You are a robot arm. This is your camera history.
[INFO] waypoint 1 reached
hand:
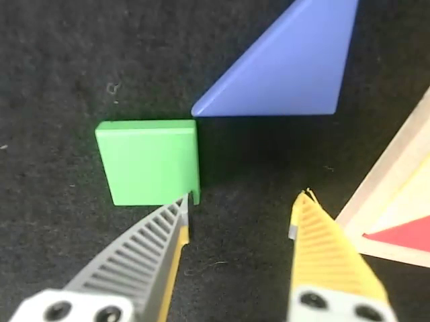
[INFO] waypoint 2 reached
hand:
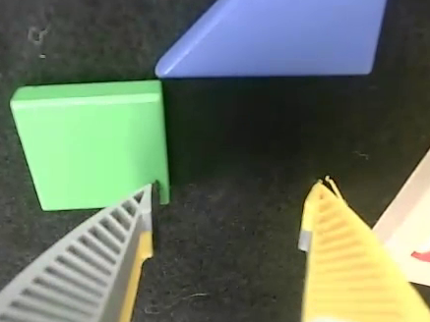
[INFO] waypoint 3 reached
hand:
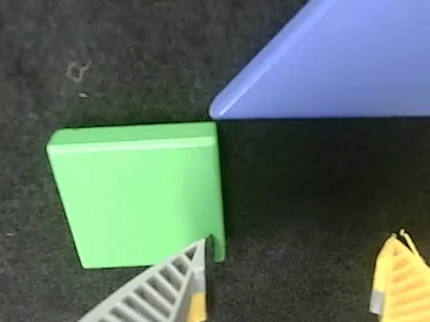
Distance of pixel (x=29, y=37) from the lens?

The camera's distance to pixel (x=29, y=37) comes out to 10.2 cm.

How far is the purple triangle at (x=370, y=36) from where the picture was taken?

The picture puts the purple triangle at (x=370, y=36) at a depth of 8.9 cm.

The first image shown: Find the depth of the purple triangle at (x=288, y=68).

In camera coordinates, the purple triangle at (x=288, y=68) has a depth of 9.0 cm.

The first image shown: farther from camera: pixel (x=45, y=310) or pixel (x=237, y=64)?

Of pixel (x=45, y=310) and pixel (x=237, y=64), the more remote from the camera is pixel (x=237, y=64).

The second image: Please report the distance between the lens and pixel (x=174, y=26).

Pixel (x=174, y=26) is at a depth of 9.9 cm.

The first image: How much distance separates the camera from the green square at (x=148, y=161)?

Relative to the camera, the green square at (x=148, y=161) sits at a depth of 11.2 cm.

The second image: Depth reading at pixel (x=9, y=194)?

Pixel (x=9, y=194) appears at a camera distance of 12.8 cm.

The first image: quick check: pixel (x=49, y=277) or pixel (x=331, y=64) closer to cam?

Looking at pixel (x=49, y=277) and pixel (x=331, y=64), what sits nearer the lens is pixel (x=331, y=64).

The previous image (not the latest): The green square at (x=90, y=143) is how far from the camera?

The camera's distance to the green square at (x=90, y=143) comes out to 10.8 cm.

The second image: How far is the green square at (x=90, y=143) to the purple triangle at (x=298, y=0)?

The estimated distance from the purple triangle at (x=298, y=0) to the green square at (x=90, y=143) is 5.8 cm.

